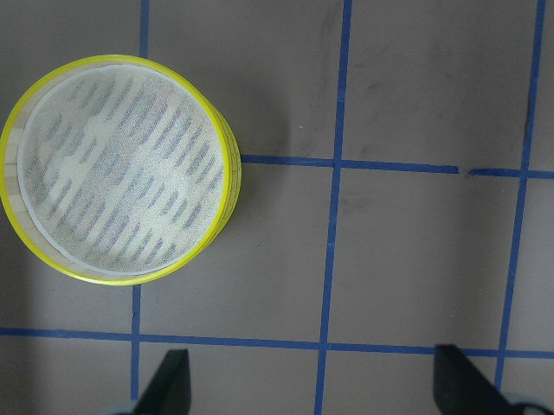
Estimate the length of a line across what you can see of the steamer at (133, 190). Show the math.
Physical size: about 21.3 cm
Opposite edges: (34, 84), (195, 256)
Size in pixels = sqrt((195 - 34)^2 + (256 - 84)^2) = 236 px
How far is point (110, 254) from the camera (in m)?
0.415
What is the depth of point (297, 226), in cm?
50.2
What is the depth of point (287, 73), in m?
0.482
